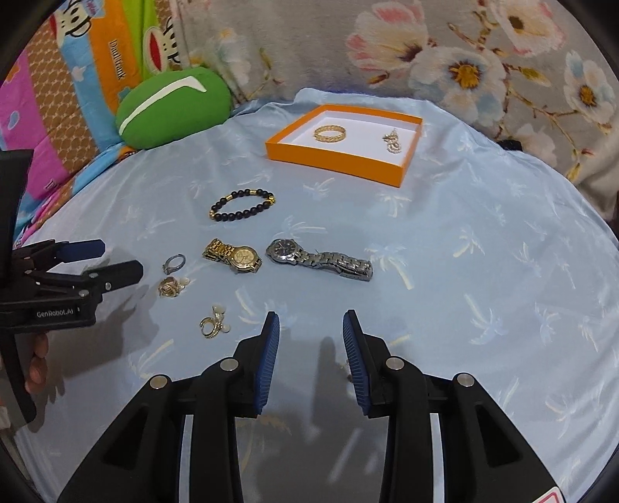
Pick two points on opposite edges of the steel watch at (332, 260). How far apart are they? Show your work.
Real size ≈ 8.8 cm
Endpoints: (267, 247), (372, 269)
Apparent size = sqrt((372 - 267)^2 + (269 - 247)^2) = 107 px
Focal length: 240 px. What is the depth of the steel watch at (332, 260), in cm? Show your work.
Distance = focal length * real size / apparent size = 240 * 8.8 / 107 = 19.7 cm
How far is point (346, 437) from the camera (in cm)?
10.4
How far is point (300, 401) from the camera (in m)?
0.121
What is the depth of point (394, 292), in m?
0.172
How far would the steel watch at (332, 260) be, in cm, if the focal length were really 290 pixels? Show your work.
Distance = focal length * real size / apparent size = 290 * 8.8 / 107 = 23.9 cm
